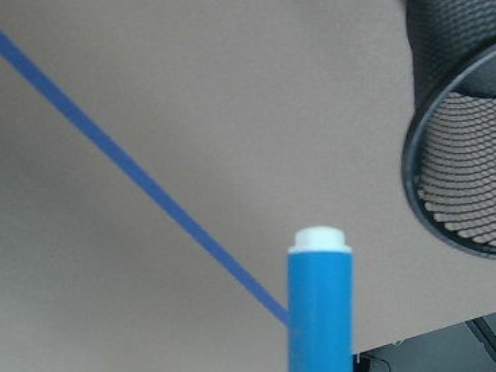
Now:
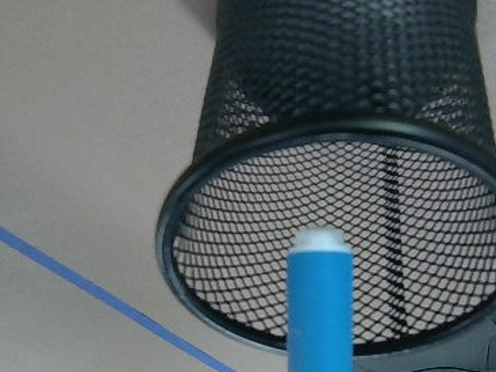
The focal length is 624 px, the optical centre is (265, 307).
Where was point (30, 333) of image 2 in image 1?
[139, 295]
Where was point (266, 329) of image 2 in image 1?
[455, 230]
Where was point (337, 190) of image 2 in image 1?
out of view
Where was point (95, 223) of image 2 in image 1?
[239, 179]
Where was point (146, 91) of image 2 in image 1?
[327, 49]
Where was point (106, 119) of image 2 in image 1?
[283, 75]
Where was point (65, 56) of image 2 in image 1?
[268, 12]
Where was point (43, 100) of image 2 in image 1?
[235, 54]
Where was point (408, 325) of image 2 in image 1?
out of view
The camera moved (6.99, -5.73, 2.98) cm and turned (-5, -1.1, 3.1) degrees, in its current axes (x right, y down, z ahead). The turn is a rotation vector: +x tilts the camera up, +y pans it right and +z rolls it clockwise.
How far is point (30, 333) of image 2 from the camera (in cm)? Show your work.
Match in image 1: (139, 295)
Lens distortion: small
With the camera's turn undone = (139, 295) rotated by (5, 1.1, -3.1) degrees = (149, 247)
Shift in x = 149 - 30 = 119 px
Pixels from centre = 149 - 265 = -116 px
Depth = (focal length * move right - pixels from centre * move ahead) / shift = (624 * 6.99 - (-116) * 2.98) / 119 = (4361.76 - (-345.68)) / 119 = 4707.44 / 119 = 39.6 cm
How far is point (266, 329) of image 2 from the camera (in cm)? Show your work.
Match in image 1: (455, 230)
Lens distortion: small
With the camera's turn undone = (455, 230) rotated by (5, 1.1, -3.1) degrees = (465, 163)
Shift in x = 465 - 266 = 199 px
Pixels from centre = 465 - 265 = 200 px
Depth = (focal length * move right - pixels from centre * move ahead) / shift = (624 * 6.99 - 200 * 2.98) / 199 = (4361.76 - 596) / 199 = 3765.76 / 199 = 18.9 cm
